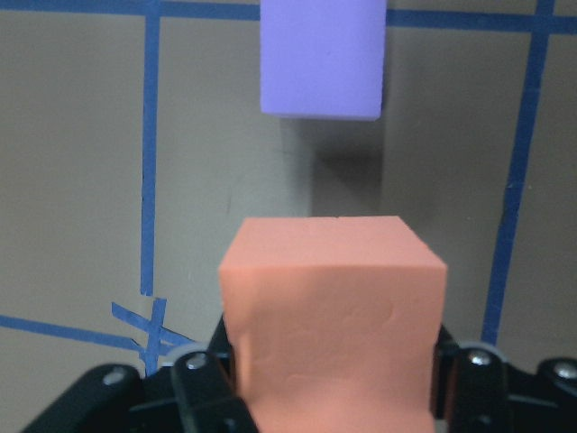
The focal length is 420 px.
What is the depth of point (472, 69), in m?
0.251
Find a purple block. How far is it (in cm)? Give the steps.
Pixel: (321, 45)
Edge pixels: (261, 59), (383, 59)
Size in pixels = 383 − 261 = 122 px
Real size ≈ 6.0 cm
Distance = focal length × real size ÷ size in pixels = 420 × 6.0 ÷ 122 = 20.7 cm
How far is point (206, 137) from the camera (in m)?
0.283
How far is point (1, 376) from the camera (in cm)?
34.5
